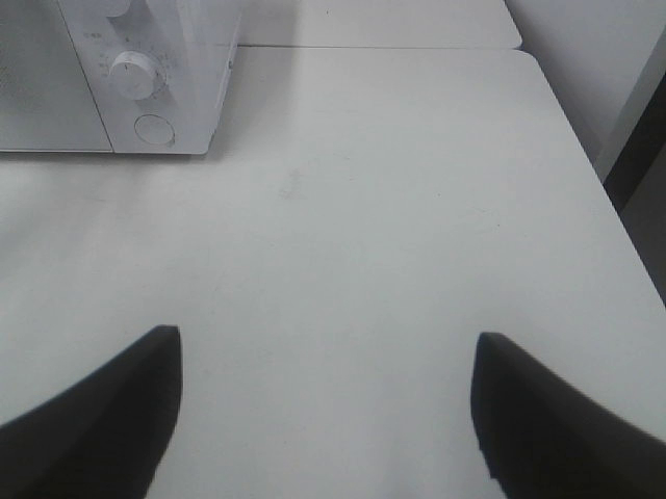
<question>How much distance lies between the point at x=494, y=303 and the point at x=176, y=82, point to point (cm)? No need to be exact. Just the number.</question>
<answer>33</answer>
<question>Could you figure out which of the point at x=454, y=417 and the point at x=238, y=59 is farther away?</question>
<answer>point at x=238, y=59</answer>
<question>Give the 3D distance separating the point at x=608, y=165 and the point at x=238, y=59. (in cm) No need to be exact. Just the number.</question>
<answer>48</answer>
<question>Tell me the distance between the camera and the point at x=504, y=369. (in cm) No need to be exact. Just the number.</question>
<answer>11</answer>
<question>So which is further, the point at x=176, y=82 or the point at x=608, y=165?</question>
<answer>point at x=608, y=165</answer>
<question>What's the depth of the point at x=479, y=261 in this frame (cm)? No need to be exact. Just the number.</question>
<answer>45</answer>
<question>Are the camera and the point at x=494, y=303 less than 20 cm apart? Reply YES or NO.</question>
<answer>NO</answer>
